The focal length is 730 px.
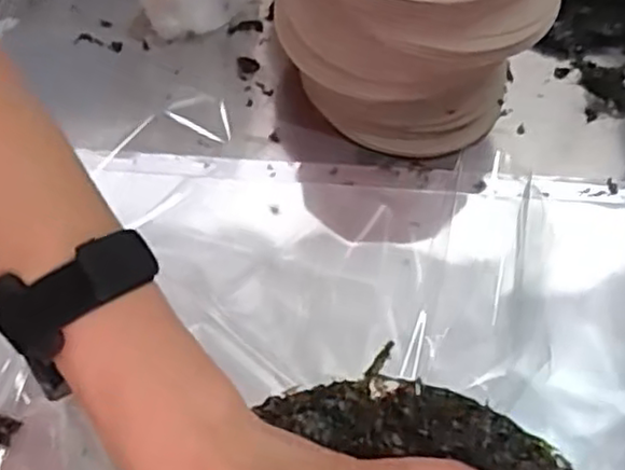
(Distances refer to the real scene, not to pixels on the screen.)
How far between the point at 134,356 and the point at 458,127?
1.027 feet

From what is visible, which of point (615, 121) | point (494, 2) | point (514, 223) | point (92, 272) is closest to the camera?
point (92, 272)

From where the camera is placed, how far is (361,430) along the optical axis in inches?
13.12

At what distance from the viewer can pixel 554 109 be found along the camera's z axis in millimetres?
549

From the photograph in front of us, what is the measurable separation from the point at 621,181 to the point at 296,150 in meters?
0.23

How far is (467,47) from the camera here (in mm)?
414

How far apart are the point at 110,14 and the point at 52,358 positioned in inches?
14.25

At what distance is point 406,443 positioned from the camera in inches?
12.94

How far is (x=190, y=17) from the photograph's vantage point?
556 millimetres

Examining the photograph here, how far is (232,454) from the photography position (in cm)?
29.2

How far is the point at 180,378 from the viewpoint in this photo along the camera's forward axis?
0.29m

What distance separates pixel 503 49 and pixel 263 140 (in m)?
0.18

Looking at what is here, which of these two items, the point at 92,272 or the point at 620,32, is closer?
the point at 92,272

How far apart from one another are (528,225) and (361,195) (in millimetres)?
113

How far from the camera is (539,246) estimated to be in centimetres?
48.7

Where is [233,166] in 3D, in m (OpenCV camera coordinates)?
(-0.055, -0.048, 0.505)

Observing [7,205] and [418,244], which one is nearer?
[7,205]

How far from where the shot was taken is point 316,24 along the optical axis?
45.4cm

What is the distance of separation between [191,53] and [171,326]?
32.3 cm

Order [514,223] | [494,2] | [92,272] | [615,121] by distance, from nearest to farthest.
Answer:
[92,272]
[494,2]
[514,223]
[615,121]

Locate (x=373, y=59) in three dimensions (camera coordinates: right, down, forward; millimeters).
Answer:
(38, -109, 443)

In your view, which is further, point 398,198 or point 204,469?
point 398,198

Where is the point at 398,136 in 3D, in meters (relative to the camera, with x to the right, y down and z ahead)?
(0.061, -0.070, 0.506)
